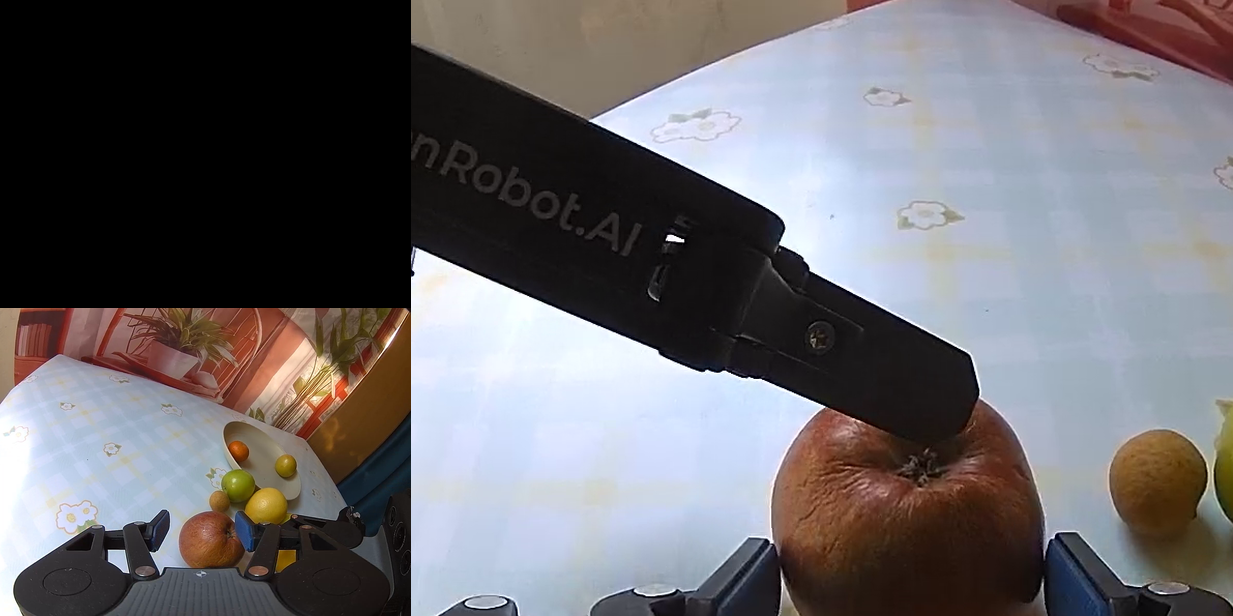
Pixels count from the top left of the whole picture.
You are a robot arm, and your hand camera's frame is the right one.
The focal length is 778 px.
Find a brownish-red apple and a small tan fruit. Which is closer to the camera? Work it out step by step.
Brownish-red apple: at (910, 540), depth: about 12.0 cm
Small tan fruit: at (1158, 482), depth: about 19.1 cm
Comparison: 12.0 < 19.1
Closer: brownish-red apple
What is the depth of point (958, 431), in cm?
12.6
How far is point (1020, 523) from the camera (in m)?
0.127
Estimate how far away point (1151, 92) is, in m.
0.399
